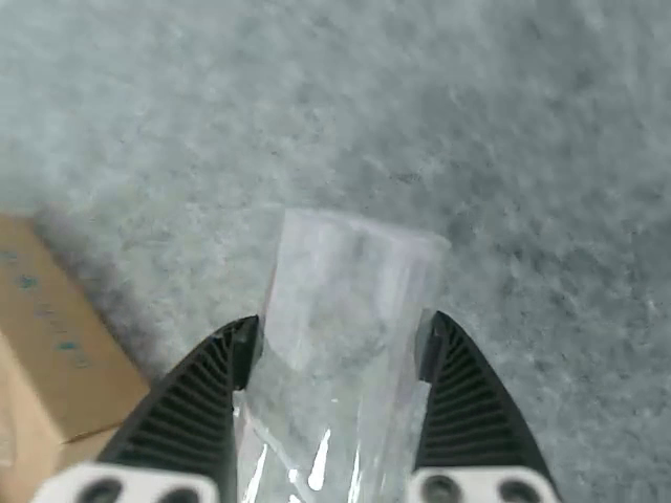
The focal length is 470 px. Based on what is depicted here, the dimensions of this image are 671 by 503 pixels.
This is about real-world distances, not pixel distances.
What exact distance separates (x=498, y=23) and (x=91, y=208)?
23.9cm

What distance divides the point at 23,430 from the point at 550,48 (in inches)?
10.41

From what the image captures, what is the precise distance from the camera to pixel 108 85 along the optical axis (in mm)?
288

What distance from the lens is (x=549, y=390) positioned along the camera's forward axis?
0.16m

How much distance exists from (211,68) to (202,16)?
0.03 m

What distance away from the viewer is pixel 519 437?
88mm

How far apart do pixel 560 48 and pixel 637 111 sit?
0.119 feet

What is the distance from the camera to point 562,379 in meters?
0.16

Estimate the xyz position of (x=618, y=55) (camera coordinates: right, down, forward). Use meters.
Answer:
(0.095, -0.069, 0.165)

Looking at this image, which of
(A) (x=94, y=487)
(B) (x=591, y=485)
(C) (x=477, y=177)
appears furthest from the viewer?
(C) (x=477, y=177)

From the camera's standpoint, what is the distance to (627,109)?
161 millimetres

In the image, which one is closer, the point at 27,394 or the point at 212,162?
the point at 27,394

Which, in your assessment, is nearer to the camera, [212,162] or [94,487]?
[94,487]

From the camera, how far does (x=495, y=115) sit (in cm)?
18.1

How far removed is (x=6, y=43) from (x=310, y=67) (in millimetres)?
279

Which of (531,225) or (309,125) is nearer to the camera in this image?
(531,225)

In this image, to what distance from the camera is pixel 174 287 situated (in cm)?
24.4

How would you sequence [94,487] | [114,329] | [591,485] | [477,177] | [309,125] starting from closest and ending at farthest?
[94,487] < [591,485] < [477,177] < [309,125] < [114,329]

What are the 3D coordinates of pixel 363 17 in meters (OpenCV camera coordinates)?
(0.008, -0.106, 0.213)

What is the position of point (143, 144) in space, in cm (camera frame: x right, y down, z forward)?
(-11.4, -6.1, 26.8)

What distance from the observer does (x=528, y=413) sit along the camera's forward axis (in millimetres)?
164

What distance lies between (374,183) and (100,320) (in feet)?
0.58

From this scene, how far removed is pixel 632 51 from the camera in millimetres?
163
